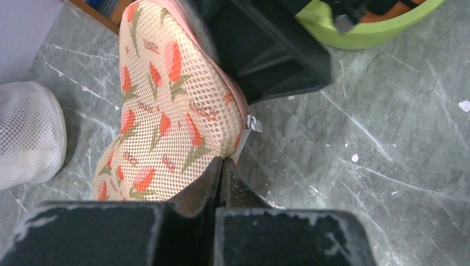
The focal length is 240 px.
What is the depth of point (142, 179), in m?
0.206
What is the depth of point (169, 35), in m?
0.145
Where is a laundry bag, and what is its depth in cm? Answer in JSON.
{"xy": [33, 135], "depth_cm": 31.5}
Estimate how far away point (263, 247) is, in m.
0.031
